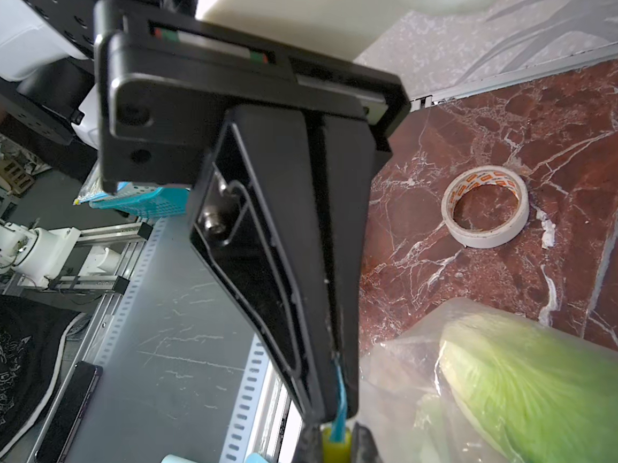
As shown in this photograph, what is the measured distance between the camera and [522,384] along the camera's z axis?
235mm

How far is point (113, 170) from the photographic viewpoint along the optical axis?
0.400ft

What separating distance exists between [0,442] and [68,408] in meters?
0.301

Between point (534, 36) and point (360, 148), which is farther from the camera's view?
point (534, 36)

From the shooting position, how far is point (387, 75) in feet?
0.440

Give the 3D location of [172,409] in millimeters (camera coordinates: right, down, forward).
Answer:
(-200, 246, 545)

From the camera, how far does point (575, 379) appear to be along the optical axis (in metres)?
0.219

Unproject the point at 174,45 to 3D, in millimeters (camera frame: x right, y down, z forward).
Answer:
(-33, -43, 93)

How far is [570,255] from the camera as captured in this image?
1.149 feet

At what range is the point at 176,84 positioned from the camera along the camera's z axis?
8.9 cm

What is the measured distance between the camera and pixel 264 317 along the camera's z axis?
0.384ft

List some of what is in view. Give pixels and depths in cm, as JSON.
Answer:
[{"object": "yellow slider", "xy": [334, 456], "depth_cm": 8.6}, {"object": "tape roll", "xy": [485, 213], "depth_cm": 42.2}]

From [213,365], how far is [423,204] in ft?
1.219

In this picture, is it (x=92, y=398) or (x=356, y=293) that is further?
(x=92, y=398)

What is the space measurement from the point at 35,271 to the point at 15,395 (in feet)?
0.837

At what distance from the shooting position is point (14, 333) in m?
0.880

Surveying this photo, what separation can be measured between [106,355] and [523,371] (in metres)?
0.707

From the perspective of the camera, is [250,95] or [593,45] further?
[593,45]
